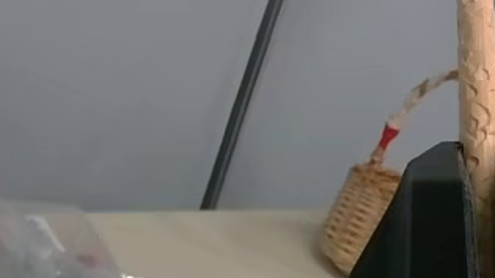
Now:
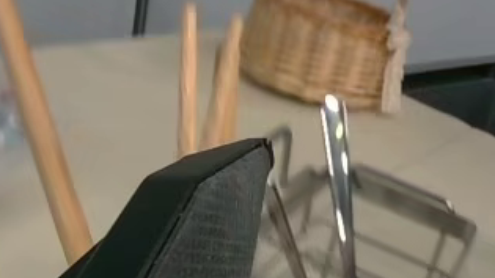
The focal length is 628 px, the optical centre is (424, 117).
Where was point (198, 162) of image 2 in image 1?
on the gripper
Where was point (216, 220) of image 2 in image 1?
on the gripper
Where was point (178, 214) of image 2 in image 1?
on the gripper
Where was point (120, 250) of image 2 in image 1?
on the gripper
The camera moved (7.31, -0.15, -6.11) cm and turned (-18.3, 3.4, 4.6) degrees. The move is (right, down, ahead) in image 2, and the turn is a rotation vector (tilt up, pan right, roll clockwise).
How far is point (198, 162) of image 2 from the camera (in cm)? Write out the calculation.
Match in image 1: it moves with the camera, so can't triangulate
Depth ≈ 8.6 cm
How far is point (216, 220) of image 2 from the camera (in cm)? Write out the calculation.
Match in image 1: it moves with the camera, so can't triangulate
Depth ≈ 7.9 cm
